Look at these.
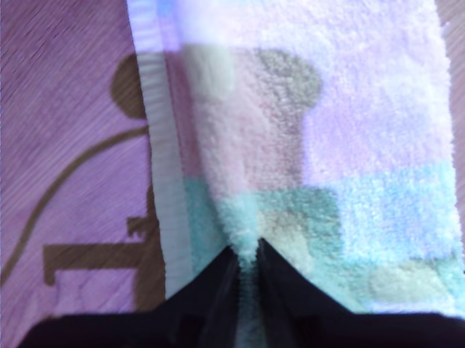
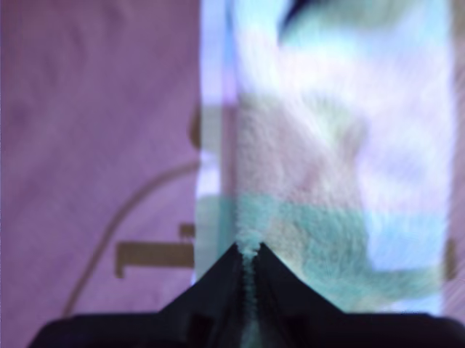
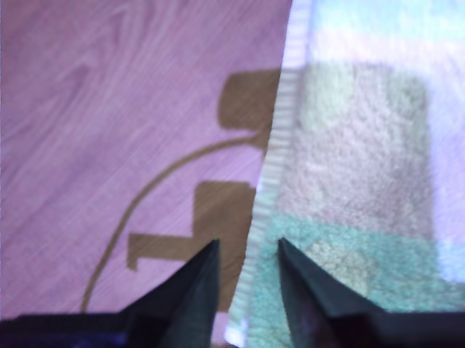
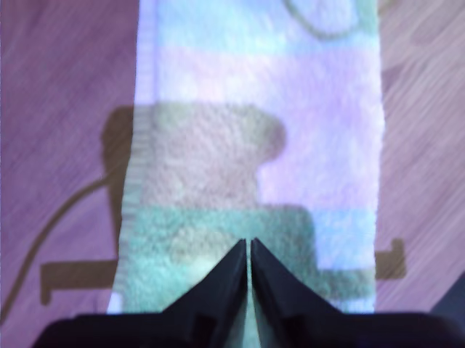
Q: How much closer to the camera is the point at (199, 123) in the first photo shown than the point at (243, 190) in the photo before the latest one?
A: 2.3 cm
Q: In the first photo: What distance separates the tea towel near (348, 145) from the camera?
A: approx. 14.6 cm
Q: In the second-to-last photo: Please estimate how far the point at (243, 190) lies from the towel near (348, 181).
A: approx. 5.2 cm
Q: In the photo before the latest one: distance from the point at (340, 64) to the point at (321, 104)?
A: approx. 1.9 cm
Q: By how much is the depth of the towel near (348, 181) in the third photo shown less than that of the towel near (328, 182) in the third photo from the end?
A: 2.2 cm
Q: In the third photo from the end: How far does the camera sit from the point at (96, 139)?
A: approx. 21.3 cm
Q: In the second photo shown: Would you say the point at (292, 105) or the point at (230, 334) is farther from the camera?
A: the point at (292, 105)
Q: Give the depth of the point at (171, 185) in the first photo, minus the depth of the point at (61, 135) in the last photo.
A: -2.5 cm
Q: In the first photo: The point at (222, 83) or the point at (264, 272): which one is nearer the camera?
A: the point at (264, 272)
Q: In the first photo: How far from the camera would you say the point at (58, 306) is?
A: approx. 15.6 cm
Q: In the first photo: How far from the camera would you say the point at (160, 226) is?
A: approx. 15.3 cm
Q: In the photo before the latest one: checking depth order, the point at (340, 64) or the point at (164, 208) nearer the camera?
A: the point at (340, 64)
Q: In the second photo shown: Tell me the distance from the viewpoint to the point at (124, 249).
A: approx. 20.0 cm
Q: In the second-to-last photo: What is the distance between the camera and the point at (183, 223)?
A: approx. 17.3 cm
